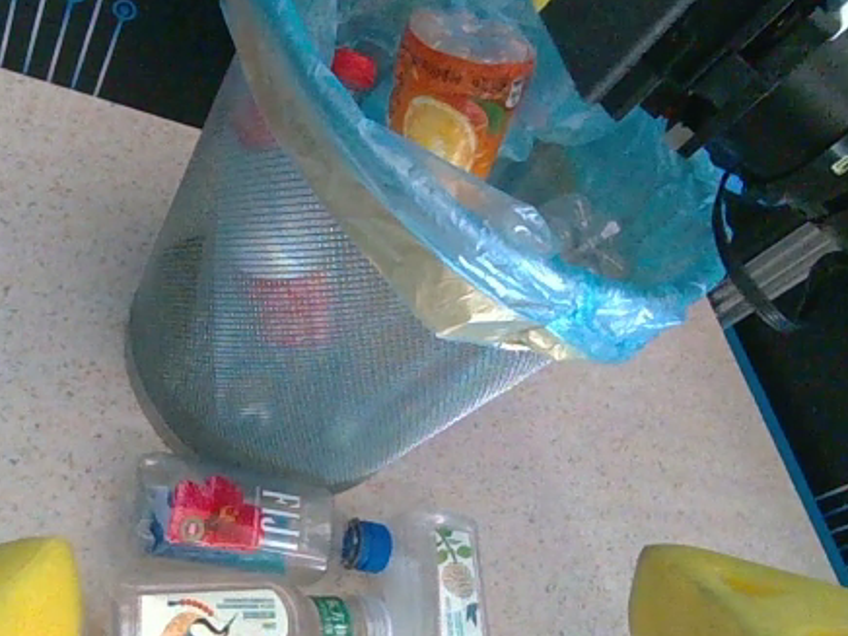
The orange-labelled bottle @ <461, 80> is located 292 millimeters from the end effector's fingertips.
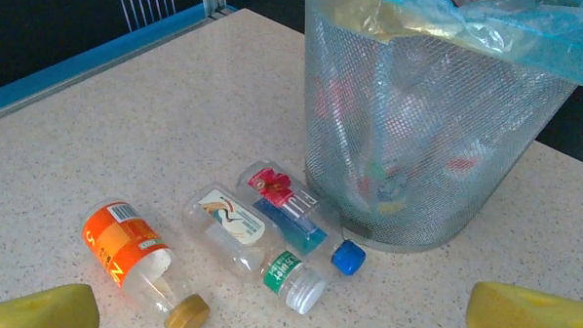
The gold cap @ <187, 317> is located 275 millimeters from the end effector's fingertips.
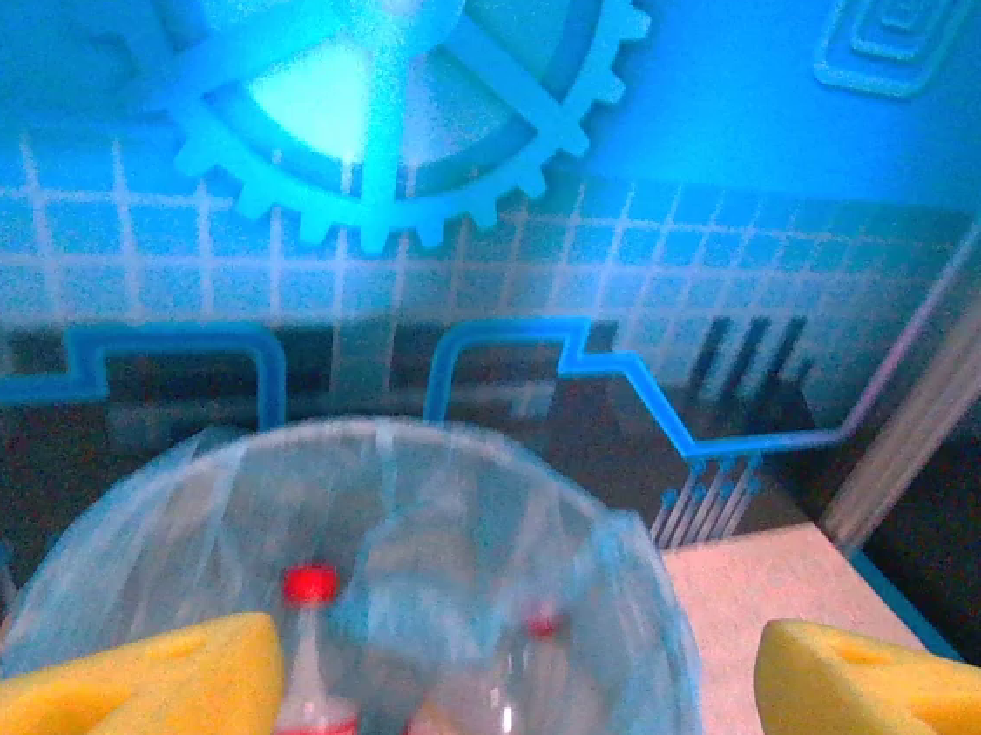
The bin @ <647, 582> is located 250 millimeters from the end effector's fingertips.
